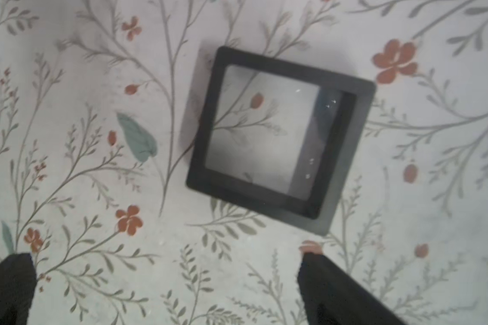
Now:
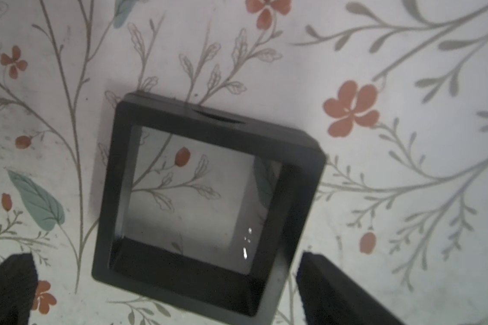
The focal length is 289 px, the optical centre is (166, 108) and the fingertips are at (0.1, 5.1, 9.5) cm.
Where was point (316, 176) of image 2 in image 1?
[366, 113]
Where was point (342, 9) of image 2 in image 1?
out of view
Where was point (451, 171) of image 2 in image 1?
[480, 111]
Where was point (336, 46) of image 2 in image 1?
[382, 13]
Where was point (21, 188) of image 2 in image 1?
[125, 126]
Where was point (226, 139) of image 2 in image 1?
[300, 74]
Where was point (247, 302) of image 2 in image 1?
[309, 212]
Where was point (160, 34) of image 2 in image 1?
[245, 6]
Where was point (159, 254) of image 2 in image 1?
[235, 180]
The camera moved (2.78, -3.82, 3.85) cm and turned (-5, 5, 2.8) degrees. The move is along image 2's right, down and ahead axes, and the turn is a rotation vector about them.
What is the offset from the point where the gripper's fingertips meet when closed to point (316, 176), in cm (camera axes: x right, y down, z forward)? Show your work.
Same point in image 1: (366, 113)
Lens distortion: small
With the camera's turn undone = (366, 113) rotated by (5, -5, -2.8) degrees = (331, 79)
Disparity in y = 79 - 176 = -97 px
Pixels from centre = 79 - 108 = -29 px
Depth = (focal length * move down - pixels from centre * move ahead) / disparity = (289 * (-3.82) - (-29) * 3.85) / (-97) = (-1103.98 - (-111.65)) / (-97) = -992.33 / (-97) = 10.2 cm
Right of the camera = (x - centre x) * depth / focal length = (316 - 166) * 10.2 / 289 = 5.3 cm
Down from the camera = (y - centre y) * depth / focal length = (176 - 108) * 10.2 / 289 = 2.4 cm
Offset = (right, down, depth) - fingertips = (5.3, 2.4, 10.2) - (0.1, 5.1, 9.5) = (5.2, -2.7, 0.7) cm
Would the fingertips close on that exact spot? no
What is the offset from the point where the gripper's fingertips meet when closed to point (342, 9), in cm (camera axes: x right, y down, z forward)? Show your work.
Same point in image 1: out of view, so can't triangulate
Estimated depth ≈ 9.9 cm
Right of the camera ≈ 6.1 cm
Down from the camera ≈ -3.2 cm
Offset = (right, down, depth) - fingertips = (6.1, -3.2, 9.9) - (0.1, 5.1, 9.5) = (6.0, -8.3, 0.4) cm
Would the fingertips close on that exact spot? no
